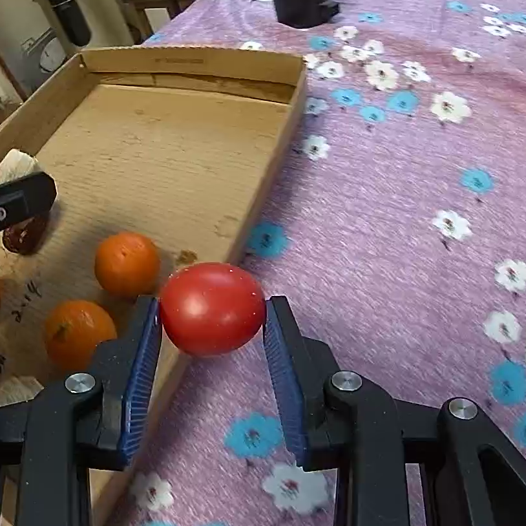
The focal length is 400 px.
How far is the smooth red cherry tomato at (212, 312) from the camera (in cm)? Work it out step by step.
Actual size ~ 2.8 cm
Edge pixels: (206, 262), (218, 354)
Size in pixels = sqrt((218 - 206)**2 + (354 - 262)**2) = 93 px
Distance = focal length * actual size / size in pixels = 400 * 2.8 / 93 = 12.0 cm
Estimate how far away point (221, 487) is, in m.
0.136
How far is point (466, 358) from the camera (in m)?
0.139
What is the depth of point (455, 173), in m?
0.200
